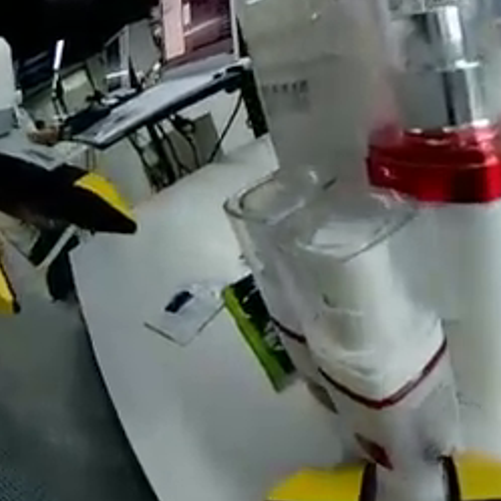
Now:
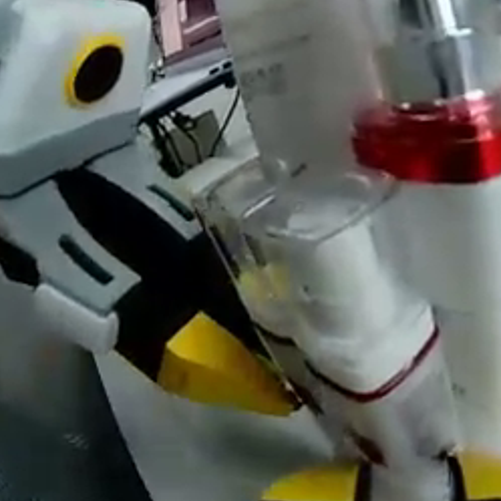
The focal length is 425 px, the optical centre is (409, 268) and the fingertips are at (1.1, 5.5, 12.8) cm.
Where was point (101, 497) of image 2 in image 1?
[103, 493]
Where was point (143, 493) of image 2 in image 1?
[147, 489]
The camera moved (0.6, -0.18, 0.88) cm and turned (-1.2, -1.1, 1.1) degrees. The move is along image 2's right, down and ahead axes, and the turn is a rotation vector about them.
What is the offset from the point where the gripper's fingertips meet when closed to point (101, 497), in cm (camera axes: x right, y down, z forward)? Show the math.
In image 1: (103, 493)
Lens distortion: too large to triangulate
Estimated depth ≈ 16.0 cm
Right of the camera ≈ -16.8 cm
Down from the camera ≈ 12.6 cm
From the fingertips = (right, down, depth) - fingertips = (-16.8, 12.6, 16.0) - (1.1, 5.5, 12.8) = (-17.9, 7.1, 3.2) cm
If I closed now, would that point be between the fingertips? no
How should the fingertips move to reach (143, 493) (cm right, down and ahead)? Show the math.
In image 1: (147, 489)
Lens distortion: too large to triangulate
Estimated depth ≈ 16.3 cm
Right of the camera ≈ -13.6 cm
Down from the camera ≈ 11.6 cm
From the fingertips = (right, down, depth) - fingertips = (-13.6, 11.6, 16.3) - (1.1, 5.5, 12.8) = (-14.7, 6.1, 3.5) cm
If I closed now, would that point be between the fingertips? no
